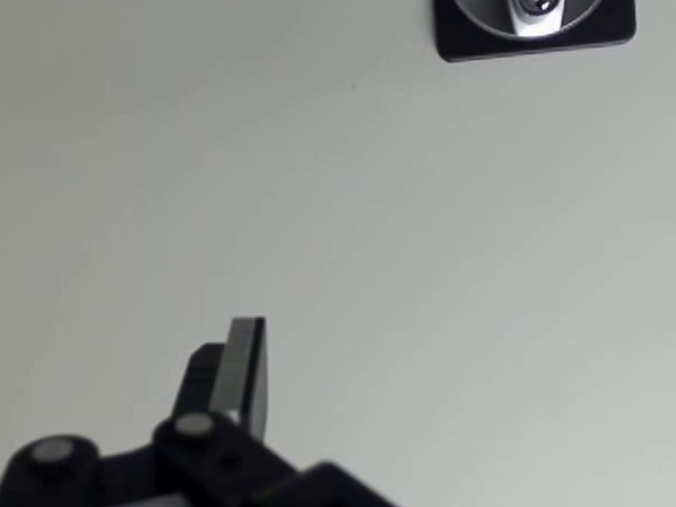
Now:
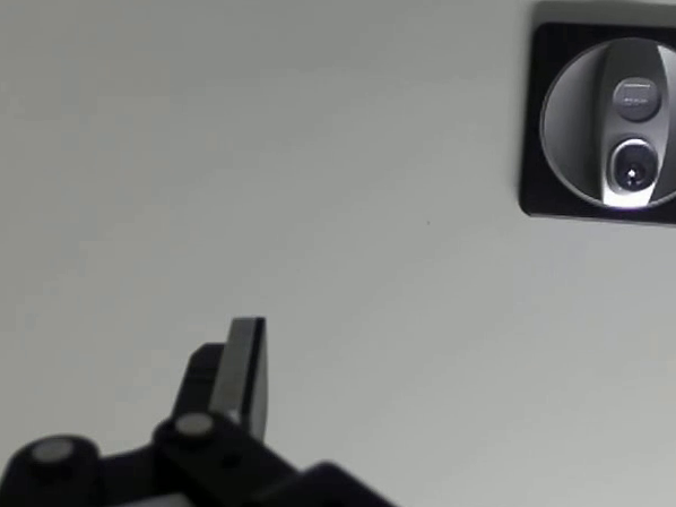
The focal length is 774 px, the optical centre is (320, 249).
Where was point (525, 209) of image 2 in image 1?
[443, 56]
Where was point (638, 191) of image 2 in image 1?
[546, 15]
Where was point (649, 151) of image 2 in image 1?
out of view
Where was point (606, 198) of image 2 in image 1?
[518, 30]
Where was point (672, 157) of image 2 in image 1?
out of view
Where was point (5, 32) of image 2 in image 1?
out of view
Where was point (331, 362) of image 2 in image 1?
[285, 235]
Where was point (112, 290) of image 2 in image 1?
[71, 201]
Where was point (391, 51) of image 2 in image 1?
out of view
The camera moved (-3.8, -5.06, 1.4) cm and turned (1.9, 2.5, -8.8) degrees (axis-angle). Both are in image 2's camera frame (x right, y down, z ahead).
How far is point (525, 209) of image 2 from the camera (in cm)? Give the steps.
Same point in image 1: (443, 56)
Lens distortion: small
With the camera's turn undone = (443, 56) rotated by (-1.9, -2.5, 8.8) degrees = (434, 102)
Shift in y = 102 - 209 = -107 px
Pixels from centre = 102 - 249 = -147 px
Depth = (focal length * move down - pixels from centre * move ahead) / shift = (774 * (-5.06) - (-147) * 1.4) / (-107) = (-3916.44 - (-205.8)) / (-107) = -3710.64 / (-107) = 34.7 cm
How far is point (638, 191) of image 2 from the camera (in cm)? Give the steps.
Same point in image 1: (546, 15)
Lens distortion: small
With the camera's turn undone = (546, 15) rotated by (-1.9, -2.5, 8.8) degrees = (538, 79)
Shift in y = 79 - 191 = -112 px
Pixels from centre = 79 - 249 = -170 px
Depth = (focal length * move down - pixels from centre * move ahead) / shift = (774 * (-5.06) - (-170) * 1.4) / (-112) = (-3916.44 - (-238)) / (-112) = -3678.44 / (-112) = 32.8 cm
